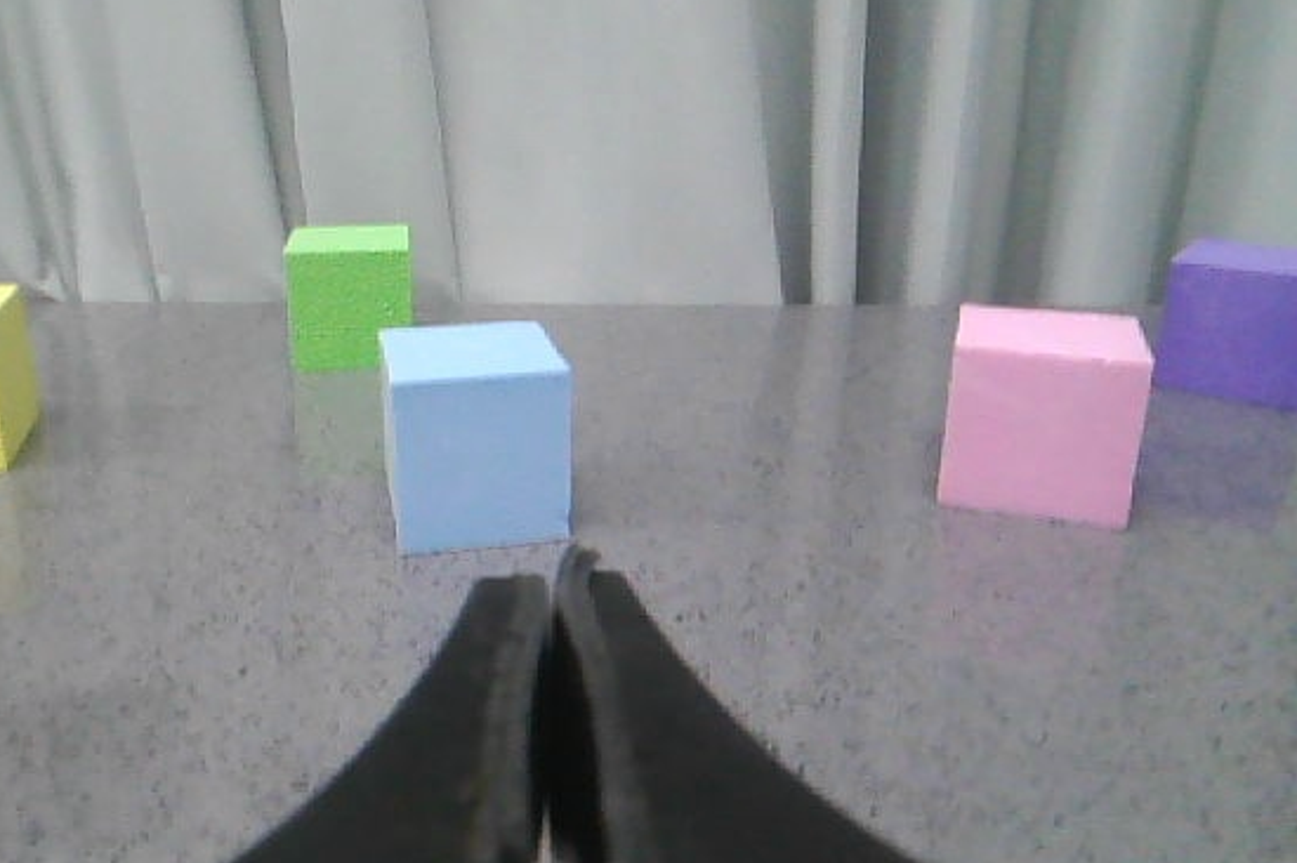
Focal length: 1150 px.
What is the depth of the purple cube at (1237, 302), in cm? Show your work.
Actual size ≈ 7.5 cm
Edge pixels: (1225, 398), (1246, 244)
Size in the image = √((1246 − 1225)² + (398 − 244)²) = 155 px
Depth = focal length × actual size ÷ size in the image = 1150 × 7.5 ÷ 155 = 55.6 cm
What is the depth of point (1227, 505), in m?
0.422
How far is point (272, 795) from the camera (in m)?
0.275
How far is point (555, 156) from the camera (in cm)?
68.6
